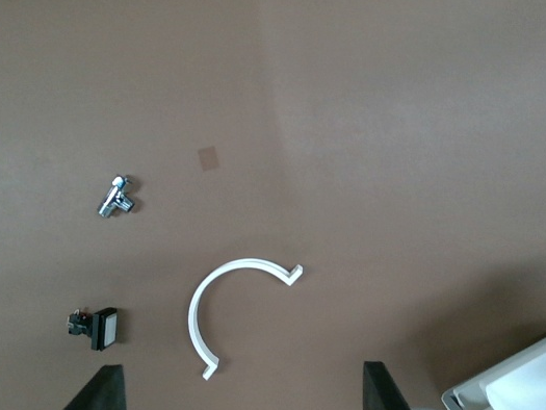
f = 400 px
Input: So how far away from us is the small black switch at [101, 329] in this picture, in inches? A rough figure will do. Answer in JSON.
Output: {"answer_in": 21}
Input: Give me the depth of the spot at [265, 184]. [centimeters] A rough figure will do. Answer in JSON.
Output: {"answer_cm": 55}
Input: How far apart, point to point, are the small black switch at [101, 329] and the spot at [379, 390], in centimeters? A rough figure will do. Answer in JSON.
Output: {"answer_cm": 49}
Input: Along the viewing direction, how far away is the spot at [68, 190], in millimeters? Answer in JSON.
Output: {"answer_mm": 550}
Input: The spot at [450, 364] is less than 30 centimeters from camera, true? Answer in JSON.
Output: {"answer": false}
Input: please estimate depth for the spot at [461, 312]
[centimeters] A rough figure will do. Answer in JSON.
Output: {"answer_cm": 55}
